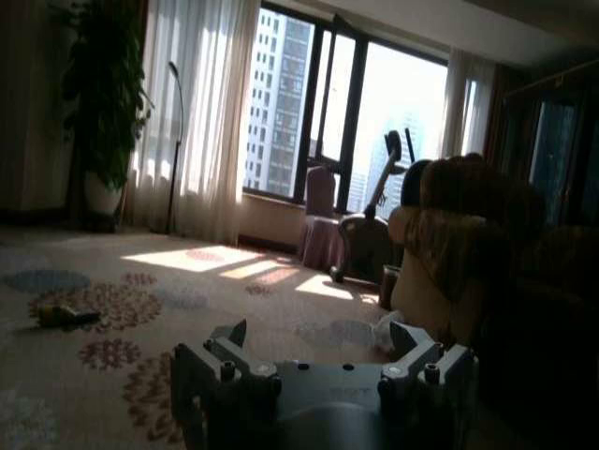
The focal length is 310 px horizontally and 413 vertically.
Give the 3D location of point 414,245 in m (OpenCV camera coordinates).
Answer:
(0.677, 0.073, 1.854)

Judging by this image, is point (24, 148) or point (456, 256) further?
point (24, 148)

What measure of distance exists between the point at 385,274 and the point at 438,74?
106.59 inches

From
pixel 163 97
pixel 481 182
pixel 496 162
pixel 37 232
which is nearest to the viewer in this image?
pixel 481 182

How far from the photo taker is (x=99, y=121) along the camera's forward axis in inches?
103.51

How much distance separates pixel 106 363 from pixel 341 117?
3434 mm

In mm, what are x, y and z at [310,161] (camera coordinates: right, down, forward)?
(94, -656, 3974)

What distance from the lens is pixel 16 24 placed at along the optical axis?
2.361m

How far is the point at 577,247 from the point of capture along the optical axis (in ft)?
5.709

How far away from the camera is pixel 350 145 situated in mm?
4013

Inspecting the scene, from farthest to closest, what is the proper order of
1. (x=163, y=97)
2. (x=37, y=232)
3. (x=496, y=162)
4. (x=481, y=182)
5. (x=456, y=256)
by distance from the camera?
(x=496, y=162), (x=163, y=97), (x=37, y=232), (x=481, y=182), (x=456, y=256)

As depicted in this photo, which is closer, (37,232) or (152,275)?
(152,275)

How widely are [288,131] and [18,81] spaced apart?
2568 mm

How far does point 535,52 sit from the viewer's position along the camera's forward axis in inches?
135.54

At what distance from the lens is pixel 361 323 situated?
6.807 ft

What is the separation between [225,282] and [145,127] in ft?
6.702

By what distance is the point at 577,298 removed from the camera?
4.989 feet

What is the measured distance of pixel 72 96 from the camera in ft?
8.564

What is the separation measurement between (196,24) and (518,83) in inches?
160.61

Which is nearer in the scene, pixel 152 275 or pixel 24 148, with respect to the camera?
pixel 152 275

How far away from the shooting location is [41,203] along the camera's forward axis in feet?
8.798

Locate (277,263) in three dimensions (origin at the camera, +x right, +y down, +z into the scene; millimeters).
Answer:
(-268, 274, 3208)

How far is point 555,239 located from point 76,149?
4034mm
